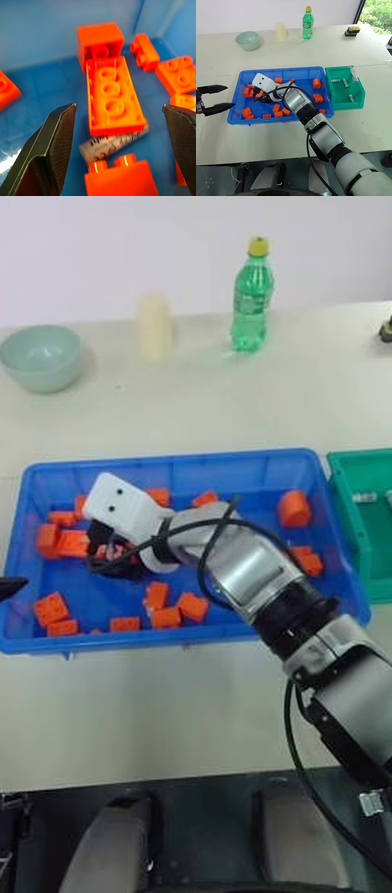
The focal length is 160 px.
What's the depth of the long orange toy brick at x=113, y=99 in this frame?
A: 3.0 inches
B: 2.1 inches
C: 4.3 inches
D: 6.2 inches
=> C
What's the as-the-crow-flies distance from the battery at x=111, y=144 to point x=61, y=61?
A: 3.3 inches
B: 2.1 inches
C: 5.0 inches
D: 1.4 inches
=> A
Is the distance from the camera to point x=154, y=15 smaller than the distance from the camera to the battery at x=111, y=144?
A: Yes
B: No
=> B
